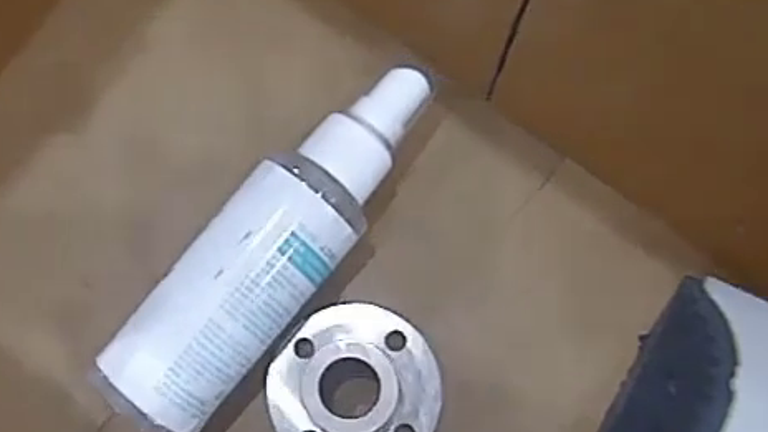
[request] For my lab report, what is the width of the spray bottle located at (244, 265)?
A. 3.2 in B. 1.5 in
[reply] B
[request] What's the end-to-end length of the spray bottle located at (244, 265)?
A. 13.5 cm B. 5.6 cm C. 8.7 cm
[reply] A
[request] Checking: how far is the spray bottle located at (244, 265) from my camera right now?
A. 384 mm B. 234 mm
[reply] B
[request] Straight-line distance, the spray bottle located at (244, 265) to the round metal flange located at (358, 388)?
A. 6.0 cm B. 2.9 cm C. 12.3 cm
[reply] A
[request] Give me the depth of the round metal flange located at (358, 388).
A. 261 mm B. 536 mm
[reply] A
